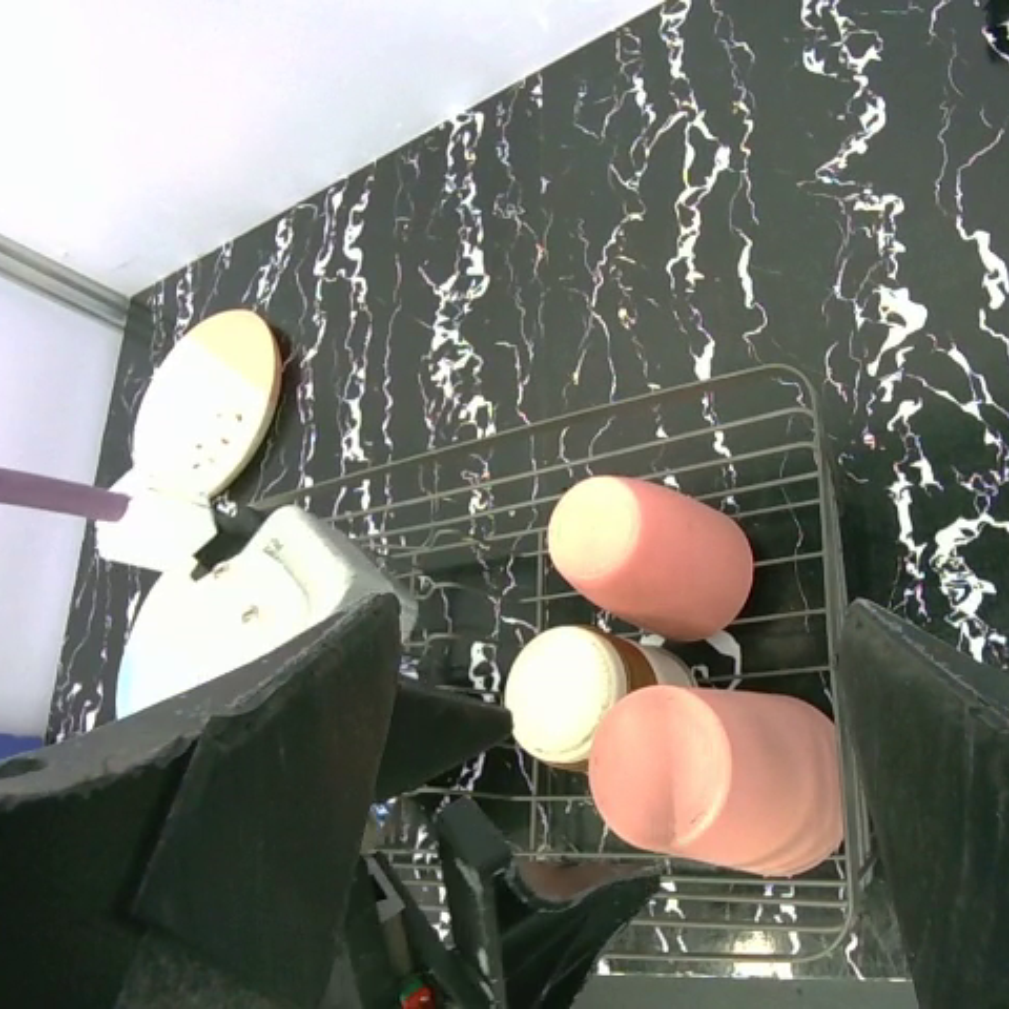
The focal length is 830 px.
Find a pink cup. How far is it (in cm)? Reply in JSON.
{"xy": [650, 556], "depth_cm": 37.6}
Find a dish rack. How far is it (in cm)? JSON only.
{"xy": [450, 516], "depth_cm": 61.0}
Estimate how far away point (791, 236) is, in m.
0.535
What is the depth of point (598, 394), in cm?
57.5
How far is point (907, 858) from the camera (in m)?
0.113
